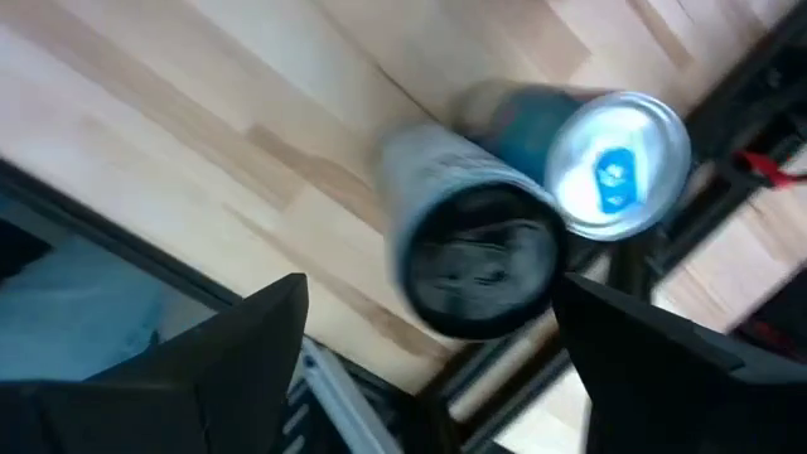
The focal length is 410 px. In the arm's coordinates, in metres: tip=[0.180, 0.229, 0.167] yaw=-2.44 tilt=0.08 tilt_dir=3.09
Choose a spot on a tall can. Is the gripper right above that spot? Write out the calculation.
Tall can: at (474, 237)
Where the gripper would land: (433, 263)
Gap right in the picture ≈ 0.012 m
Gap up in the picture ≈ 0.008 m
Picture right, in the arm's axes = (cos(yaw), sin(yaw)) = (cos(-2.44), sin(-2.44)) = (-0.764, -0.645)
Picture up, in the arm's axes = (-sin(yaw), cos(yaw)) = (0.645, -0.764)
Move = gap right × picture right + gap up × picture up = 0.012 × (-0.764, -0.645) + 0.008 × (0.645, -0.764) = (-0.004, -0.014) m
Goal = tip + move = (0.180, 0.229) + (-0.004, -0.014) = (0.176, 0.215) m
Distance to move = √((-0.004)² + (-0.014)²) = 0.015 m
Lined up (within 0.02 m)? 0.015 < 0.02, so yes
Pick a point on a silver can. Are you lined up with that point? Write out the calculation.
Silver can: at (621, 150)
Where the gripper would land: (433, 263)
Gap right in the picture ≈ 0.068 m
Gap up in the picture ≈ 0.028 m
Picture right, in the arm's axes = (cos(yaw), sin(yaw)) = (cos(-2.44), sin(-2.44)) = (-0.764, -0.645)
Picture up, in the arm's axes = (-sin(yaw), cos(yaw)) = (0.645, -0.764)
Move = gap right × picture right + gap up × picture up = 0.068 × (-0.764, -0.645) + 0.028 × (0.645, -0.764) = (-0.034, -0.065) m
Goal = tip + move = (0.180, 0.229) + (-0.034, -0.065) = (0.146, 0.164) m
Distance to move = √((-0.034)² + (-0.065)²) = 0.073 m
Lined up (within 0.02 m)? 0.073 ≥ 0.02, so no
